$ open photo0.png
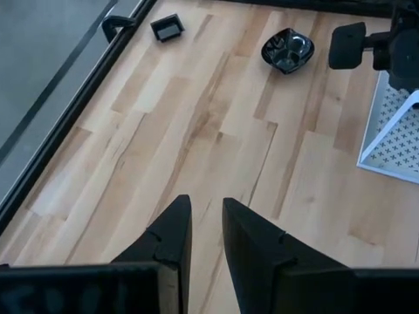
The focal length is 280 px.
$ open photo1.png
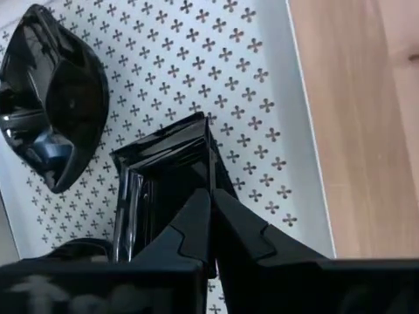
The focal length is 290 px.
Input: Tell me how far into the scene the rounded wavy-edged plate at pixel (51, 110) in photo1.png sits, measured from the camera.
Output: 6.4 inches
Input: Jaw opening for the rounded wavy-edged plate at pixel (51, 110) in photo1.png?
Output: 3.1 inches
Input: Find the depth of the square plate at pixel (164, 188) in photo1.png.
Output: 5.6 inches
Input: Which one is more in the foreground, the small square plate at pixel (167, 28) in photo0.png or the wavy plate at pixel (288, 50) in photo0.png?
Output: the wavy plate
